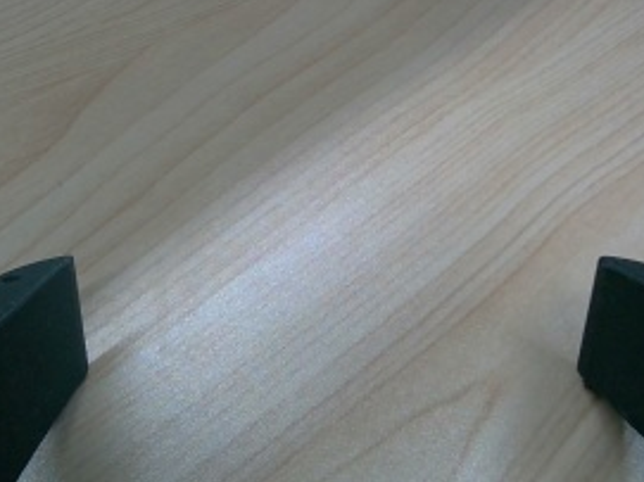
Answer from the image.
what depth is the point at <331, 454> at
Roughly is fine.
about 11 cm
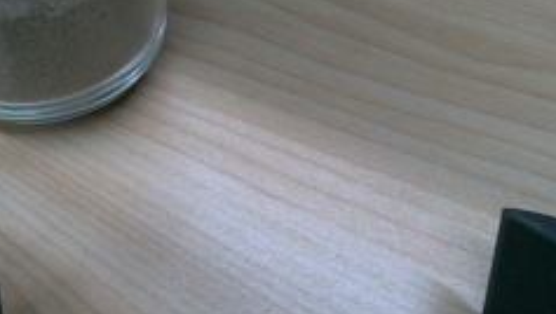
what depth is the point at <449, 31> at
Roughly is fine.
about 20 cm
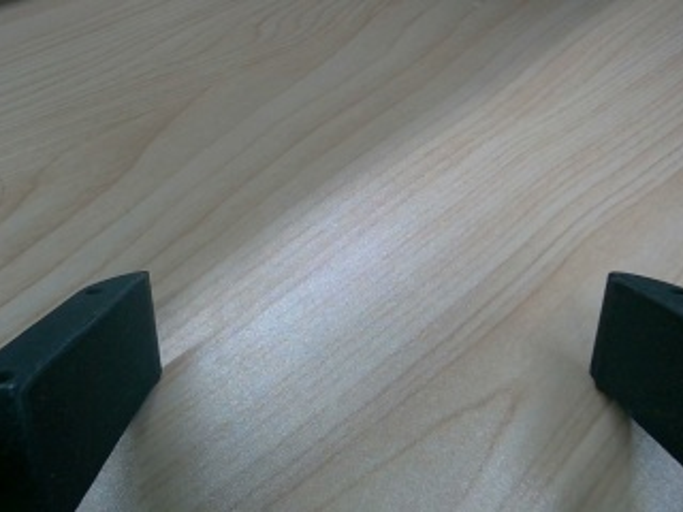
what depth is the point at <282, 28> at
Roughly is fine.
about 23 cm
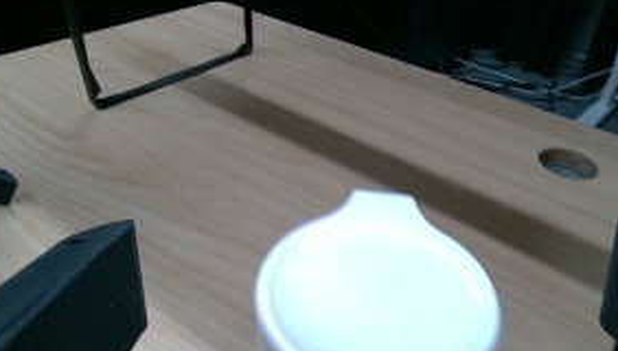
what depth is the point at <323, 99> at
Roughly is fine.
about 47 cm
